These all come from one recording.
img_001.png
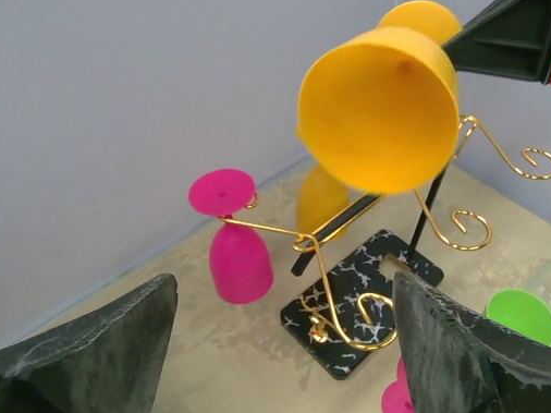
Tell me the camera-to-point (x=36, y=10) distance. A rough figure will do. I'd say 46 cm.
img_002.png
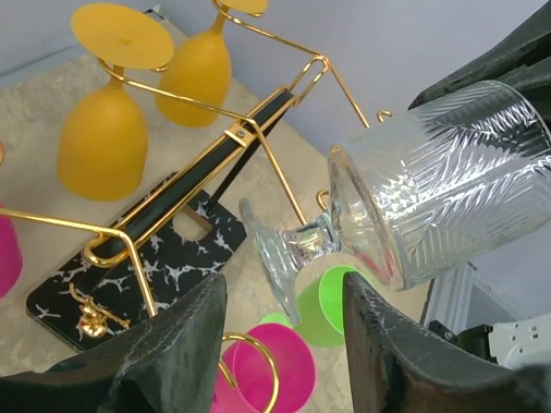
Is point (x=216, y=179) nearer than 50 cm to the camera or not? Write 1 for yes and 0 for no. 0
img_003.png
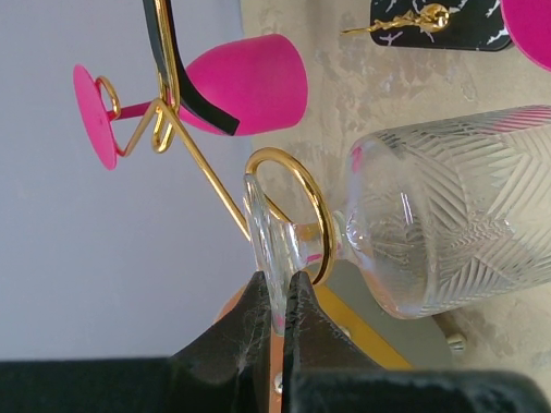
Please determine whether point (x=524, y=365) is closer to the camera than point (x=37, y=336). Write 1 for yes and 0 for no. 1
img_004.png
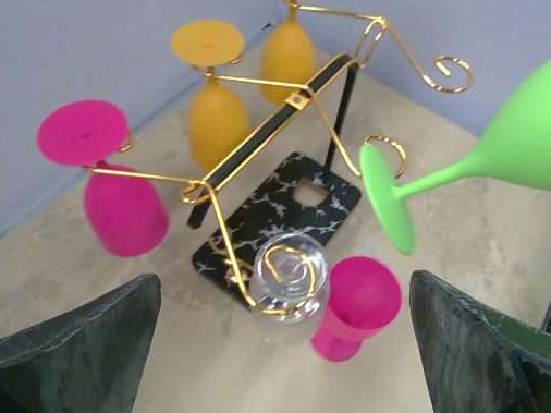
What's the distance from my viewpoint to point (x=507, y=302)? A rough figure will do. 62 cm or so.
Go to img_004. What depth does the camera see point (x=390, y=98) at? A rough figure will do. Close to 83 cm.
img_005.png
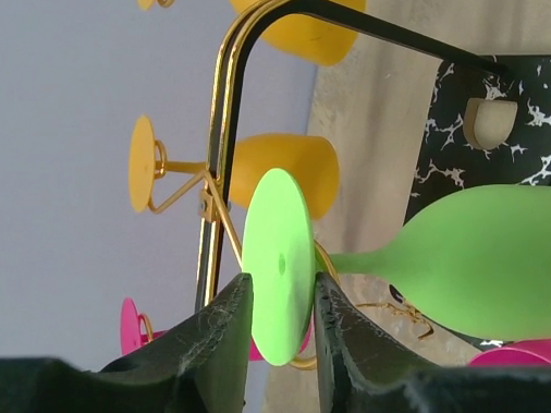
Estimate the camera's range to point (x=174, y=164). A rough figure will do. Roughly 34 cm from the viewpoint.
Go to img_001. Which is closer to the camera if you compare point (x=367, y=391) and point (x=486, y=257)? It looks like point (x=367, y=391) is nearer.
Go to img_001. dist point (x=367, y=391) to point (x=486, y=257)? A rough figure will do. My estimate is 34 cm.
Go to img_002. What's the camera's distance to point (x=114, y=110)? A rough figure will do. Approximately 38 cm.
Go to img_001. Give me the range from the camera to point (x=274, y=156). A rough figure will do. 87 cm or so.
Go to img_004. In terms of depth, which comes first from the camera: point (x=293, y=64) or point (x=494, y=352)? Point (x=494, y=352) is the nearer one.
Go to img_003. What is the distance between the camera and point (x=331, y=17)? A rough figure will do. Maybe 46 cm.
